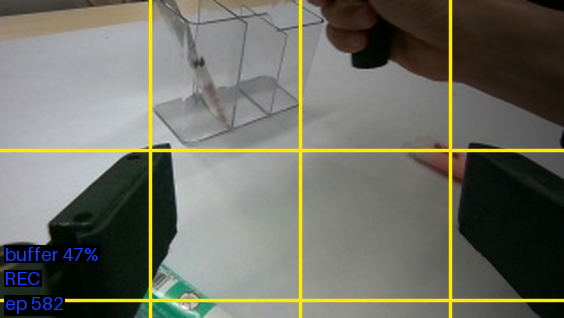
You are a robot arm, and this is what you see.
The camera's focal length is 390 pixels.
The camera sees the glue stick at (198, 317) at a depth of 17.8 centimetres.
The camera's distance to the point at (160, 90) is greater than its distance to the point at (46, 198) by 5.8 centimetres.
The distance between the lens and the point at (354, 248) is 25.4 centimetres.
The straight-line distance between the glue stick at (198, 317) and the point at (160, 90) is 18.0 centimetres.
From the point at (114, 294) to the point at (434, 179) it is 29.7 centimetres.
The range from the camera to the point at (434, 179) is 32.1 centimetres.
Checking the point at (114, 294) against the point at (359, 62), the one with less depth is the point at (114, 294).
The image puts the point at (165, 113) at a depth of 30.2 centimetres.
